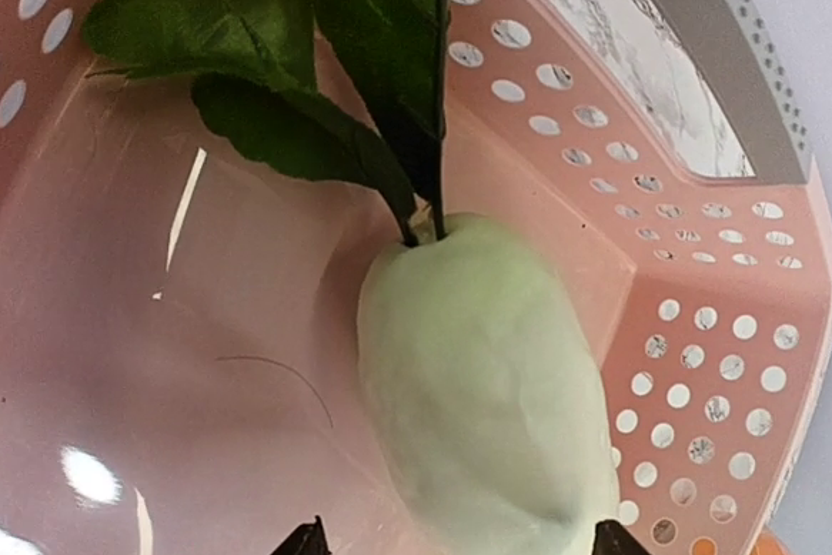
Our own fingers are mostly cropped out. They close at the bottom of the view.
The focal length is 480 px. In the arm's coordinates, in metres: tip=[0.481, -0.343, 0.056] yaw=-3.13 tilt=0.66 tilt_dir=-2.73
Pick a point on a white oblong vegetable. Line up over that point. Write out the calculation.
White oblong vegetable: at (478, 370)
Going straight down, the gripper lands at: (446, 537)
Offset right in the image ~ 0.007 m
Offset up in the image ~ 0.039 m
Image right, in the arm's axes = (cos(yaw), sin(yaw)) = (cos(-3.13), sin(-3.13)) = (-1.000, -0.012)
Image up, in the arm's axes = (-sin(yaw), cos(yaw)) = (0.012, -1.000)
Move = offset right * image right + offset up * image up = 0.007 * (-1.000, -0.012) + 0.039 * (0.012, -1.000) = (-0.007, -0.039) m
Goal = tip + move = (0.481, -0.343) + (-0.007, -0.039) = (0.474, -0.382) m
Distance to move = sqrt((-0.007)**2 + (-0.039)**2) = 0.040 m
Lined up already (within 0.02 m)? 0.040 >= 0.02, so no
